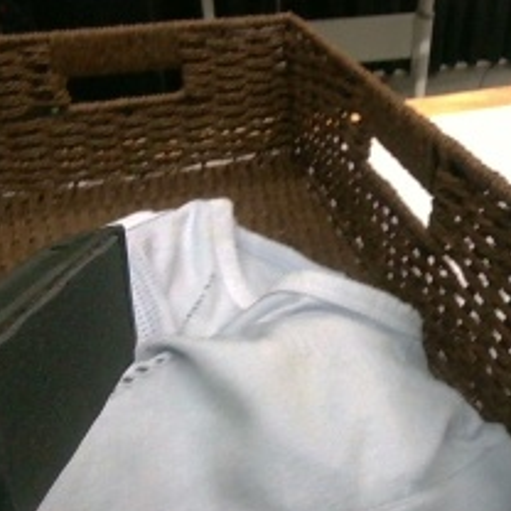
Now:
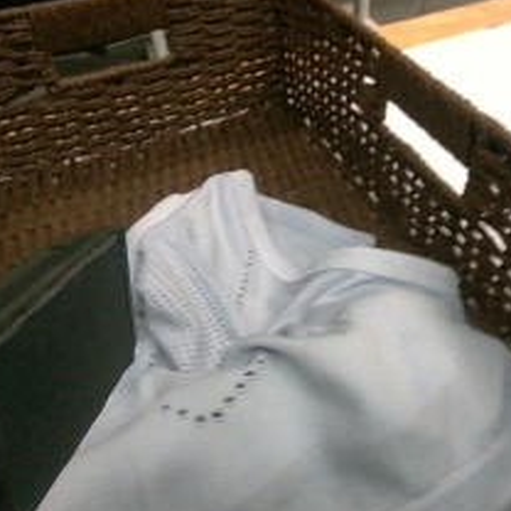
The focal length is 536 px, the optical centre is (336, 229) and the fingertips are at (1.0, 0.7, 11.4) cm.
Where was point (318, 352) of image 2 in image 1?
[220, 356]
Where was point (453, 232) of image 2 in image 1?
[423, 271]
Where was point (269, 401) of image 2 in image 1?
[155, 402]
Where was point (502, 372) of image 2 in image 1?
[446, 418]
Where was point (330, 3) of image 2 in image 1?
[328, 45]
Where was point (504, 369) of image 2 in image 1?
[451, 417]
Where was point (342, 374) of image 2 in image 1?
[240, 382]
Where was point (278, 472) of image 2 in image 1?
[147, 484]
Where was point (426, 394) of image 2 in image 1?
[338, 421]
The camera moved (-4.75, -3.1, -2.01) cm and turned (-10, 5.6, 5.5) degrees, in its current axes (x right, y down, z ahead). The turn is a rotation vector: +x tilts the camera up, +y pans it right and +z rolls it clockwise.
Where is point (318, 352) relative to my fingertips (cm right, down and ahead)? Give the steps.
In image 1: (220, 356)
Lens distortion: small
Corrected for the turn = (220, 356) rotated by (10, -5.6, -5.5) degrees = (176, 275)
Shift in x = 176 − 318 = -142 px
Pixels from centre = 176 − 336 = -160 px
Depth = (focal length × move right − pixels from centre × move ahead) / shift = (536 × (-4.75) − (-160) × (-2.01)) / (-142) = (-2546 − 321.6) / (-142) = -2867.6 / (-142) = 20.2 cm
Right of the camera = (x − centre x) × depth / focal length = (318 − 336) × 20.2 / 536 = -0.7 cm
Down from the camera = (y − centre y) × depth / focal length = (352 − 229) × 20.2 / 536 = 4.6 cm
From the fingertips = (right, down, depth) − fingertips = (-0.7, 4.6, 20.2) − (1.0, 0.7, 11.4) = (-1.7, 3.9, 8.8) cm
Between the fingers? no
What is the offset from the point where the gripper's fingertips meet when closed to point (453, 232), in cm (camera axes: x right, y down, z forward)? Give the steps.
In image 1: (423, 271)
Lens distortion: small
Corrected for the turn = (423, 271) rotated by (10, -5.6, -5.5) degrees = (369, 171)
Shift in x = 369 − 453 = -84 px
Pixels from centre = 369 − 336 = 33 px
Depth = (focal length × move right − pixels from centre × move ahead) / shift = (536 × (-4.75) − 33 × (-2.01)) / (-84) = (-2546 − (-66.33)) / (-84) = -2479.67 / (-84) = 29.5 cm
Right of the camera = (x − centre x) × depth / focal length = (453 − 336) × 29.5 / 536 = 6.4 cm
Down from the camera = (y − centre y) × depth / focal length = (232 − 229) × 29.5 / 536 = 0.2 cm
From the fingertips = (right, down, depth) − fingertips = (6.4, 0.2, 29.5) − (1.0, 0.7, 11.4) = (5.4, -0.5, 18.1) cm
Between the fingers? no
